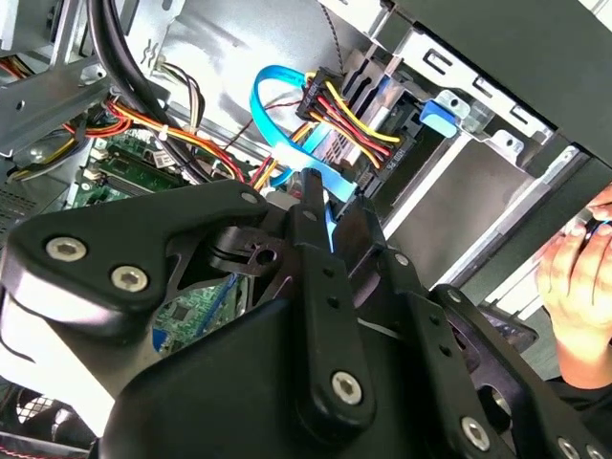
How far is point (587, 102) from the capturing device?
153mm

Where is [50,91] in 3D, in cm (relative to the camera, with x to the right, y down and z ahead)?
(-13.6, -7.3, 19.9)

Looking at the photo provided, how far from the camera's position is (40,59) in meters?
0.282

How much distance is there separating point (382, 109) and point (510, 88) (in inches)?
2.11

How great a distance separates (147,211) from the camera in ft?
0.279

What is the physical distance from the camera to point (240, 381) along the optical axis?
65 mm

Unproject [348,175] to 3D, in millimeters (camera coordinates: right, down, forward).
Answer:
(19, -22, 163)

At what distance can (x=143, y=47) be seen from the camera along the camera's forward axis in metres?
0.235

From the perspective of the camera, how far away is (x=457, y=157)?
279 mm

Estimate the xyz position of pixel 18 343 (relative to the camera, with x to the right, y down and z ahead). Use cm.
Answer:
(-5.4, 2.2, 7.0)

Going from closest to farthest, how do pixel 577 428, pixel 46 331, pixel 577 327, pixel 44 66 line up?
pixel 46 331
pixel 577 428
pixel 44 66
pixel 577 327

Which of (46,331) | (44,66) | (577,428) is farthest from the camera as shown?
(44,66)

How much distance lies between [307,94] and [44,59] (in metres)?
0.236

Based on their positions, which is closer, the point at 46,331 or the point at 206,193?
the point at 46,331

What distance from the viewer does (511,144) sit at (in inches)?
6.94

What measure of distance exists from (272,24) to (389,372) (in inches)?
10.91

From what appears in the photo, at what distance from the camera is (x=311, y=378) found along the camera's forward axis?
63mm

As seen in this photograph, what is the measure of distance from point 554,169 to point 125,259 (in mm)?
185

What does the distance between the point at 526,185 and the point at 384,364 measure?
142mm

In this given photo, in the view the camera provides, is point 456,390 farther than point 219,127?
No

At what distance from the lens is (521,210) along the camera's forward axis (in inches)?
7.30

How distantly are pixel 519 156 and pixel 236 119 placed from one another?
22.3 centimetres

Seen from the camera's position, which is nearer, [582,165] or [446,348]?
[446,348]
